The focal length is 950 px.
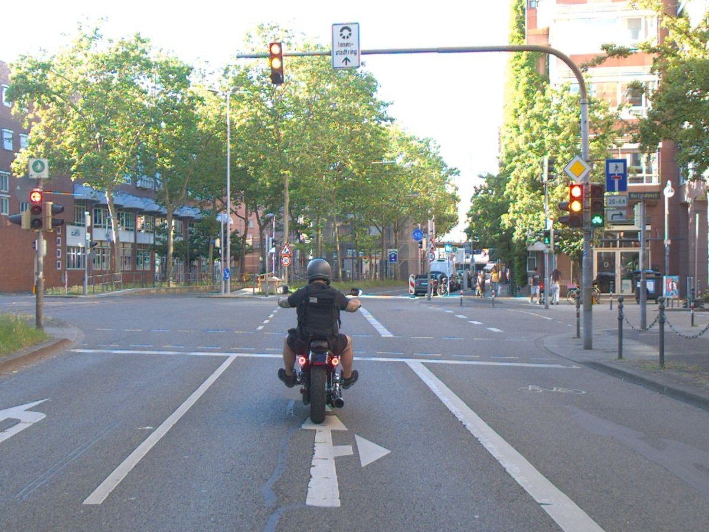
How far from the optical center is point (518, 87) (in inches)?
2458

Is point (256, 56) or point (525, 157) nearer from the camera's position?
point (256, 56)

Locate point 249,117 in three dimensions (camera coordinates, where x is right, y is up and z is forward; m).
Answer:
(-7.06, 9.46, 63.74)

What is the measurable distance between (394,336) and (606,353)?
516 centimetres

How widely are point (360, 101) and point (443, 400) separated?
5276cm

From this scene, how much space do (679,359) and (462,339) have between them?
19.3 feet

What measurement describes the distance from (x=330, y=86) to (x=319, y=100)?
728 centimetres

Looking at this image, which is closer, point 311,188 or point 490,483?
point 490,483

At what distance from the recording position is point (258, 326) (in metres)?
23.9

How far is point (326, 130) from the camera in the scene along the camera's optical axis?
2245 inches

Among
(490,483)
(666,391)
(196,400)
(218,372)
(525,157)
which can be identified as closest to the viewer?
(490,483)

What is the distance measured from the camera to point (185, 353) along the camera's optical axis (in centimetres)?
1686

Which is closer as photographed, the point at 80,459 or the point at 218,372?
the point at 80,459

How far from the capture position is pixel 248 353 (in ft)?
55.3

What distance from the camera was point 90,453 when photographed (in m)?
7.93

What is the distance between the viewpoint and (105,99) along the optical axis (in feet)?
196

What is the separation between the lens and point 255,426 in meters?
9.19

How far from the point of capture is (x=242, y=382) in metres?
12.8

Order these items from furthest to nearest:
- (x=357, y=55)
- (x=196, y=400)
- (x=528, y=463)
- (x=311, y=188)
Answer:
(x=311, y=188)
(x=357, y=55)
(x=196, y=400)
(x=528, y=463)

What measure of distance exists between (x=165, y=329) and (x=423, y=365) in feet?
31.4

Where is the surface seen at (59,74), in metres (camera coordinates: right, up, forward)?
(-19.51, 12.10, 62.77)

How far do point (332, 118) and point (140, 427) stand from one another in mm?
53442

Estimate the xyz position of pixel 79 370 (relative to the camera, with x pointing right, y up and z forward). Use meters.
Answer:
(-4.09, -1.49, 14.15)
